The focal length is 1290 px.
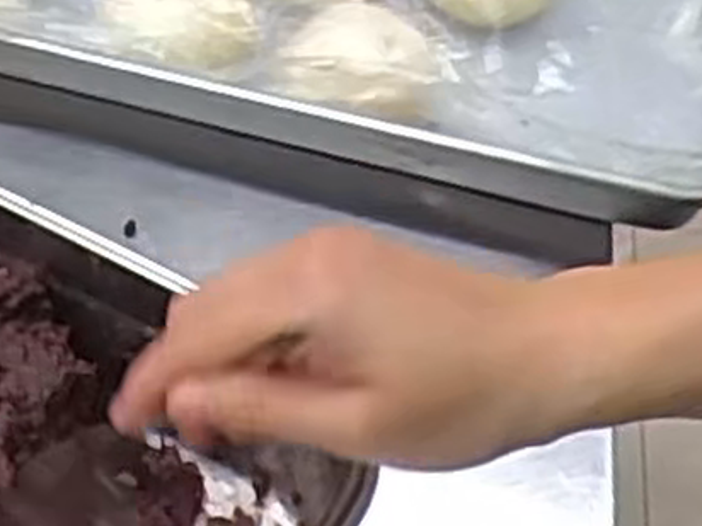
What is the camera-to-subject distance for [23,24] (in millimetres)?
625

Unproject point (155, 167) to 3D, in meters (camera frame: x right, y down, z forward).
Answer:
(-0.096, -0.047, 0.631)

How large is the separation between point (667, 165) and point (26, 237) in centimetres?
27.0

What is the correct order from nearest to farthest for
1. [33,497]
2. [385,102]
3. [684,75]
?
1. [33,497]
2. [385,102]
3. [684,75]

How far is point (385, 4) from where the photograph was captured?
0.67m

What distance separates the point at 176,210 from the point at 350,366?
273 millimetres

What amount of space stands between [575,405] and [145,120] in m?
0.33

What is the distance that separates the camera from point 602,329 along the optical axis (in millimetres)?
380

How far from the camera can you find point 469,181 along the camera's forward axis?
625 mm

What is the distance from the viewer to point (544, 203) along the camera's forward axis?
617mm

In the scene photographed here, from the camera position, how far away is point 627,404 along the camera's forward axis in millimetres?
380

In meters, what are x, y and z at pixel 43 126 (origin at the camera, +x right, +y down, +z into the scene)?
(-0.158, -0.070, 0.653)

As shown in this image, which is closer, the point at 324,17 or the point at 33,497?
the point at 33,497

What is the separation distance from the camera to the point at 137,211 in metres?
0.62

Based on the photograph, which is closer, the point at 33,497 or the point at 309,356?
the point at 309,356

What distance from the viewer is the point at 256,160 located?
0.64 meters

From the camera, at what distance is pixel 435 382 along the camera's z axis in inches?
14.52

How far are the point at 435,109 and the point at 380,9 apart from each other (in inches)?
3.41

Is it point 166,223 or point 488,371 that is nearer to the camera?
point 488,371

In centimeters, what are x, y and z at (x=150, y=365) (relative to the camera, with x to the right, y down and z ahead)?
(-6.1, 3.1, 39.2)

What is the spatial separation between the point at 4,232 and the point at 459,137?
209 millimetres

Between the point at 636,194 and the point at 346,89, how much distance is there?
0.14 meters

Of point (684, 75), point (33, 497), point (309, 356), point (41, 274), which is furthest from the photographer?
point (684, 75)
